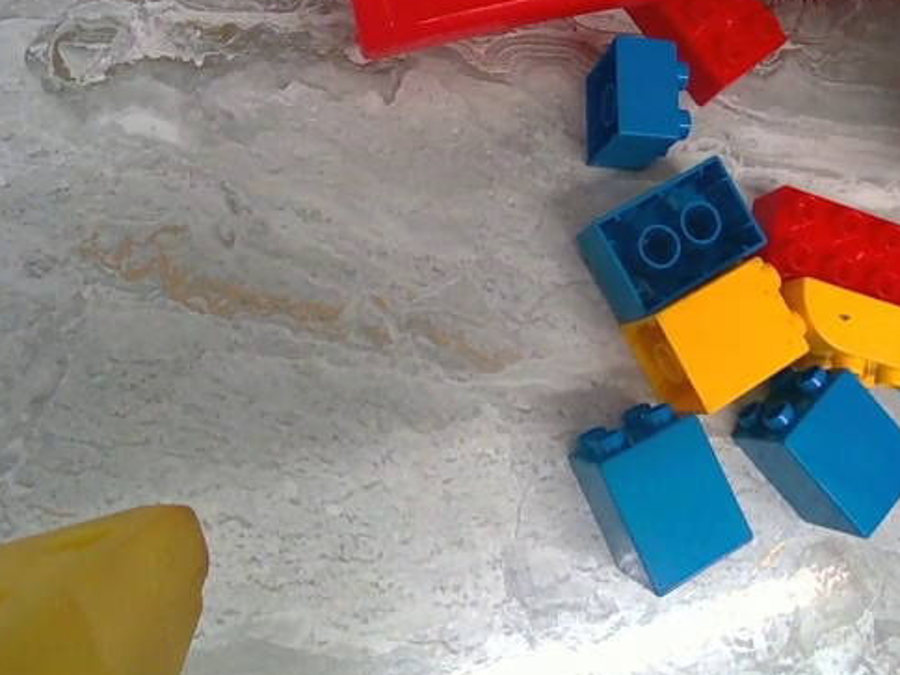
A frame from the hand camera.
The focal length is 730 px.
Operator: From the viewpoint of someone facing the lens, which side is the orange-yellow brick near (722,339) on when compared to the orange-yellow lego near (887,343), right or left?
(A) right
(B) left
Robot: A
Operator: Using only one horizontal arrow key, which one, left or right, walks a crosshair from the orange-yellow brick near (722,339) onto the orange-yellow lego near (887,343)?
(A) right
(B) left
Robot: A
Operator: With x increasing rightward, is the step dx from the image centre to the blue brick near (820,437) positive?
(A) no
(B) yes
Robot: B
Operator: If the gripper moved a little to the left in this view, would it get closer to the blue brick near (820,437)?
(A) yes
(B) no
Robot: B
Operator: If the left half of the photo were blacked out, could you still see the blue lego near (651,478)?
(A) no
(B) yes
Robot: B
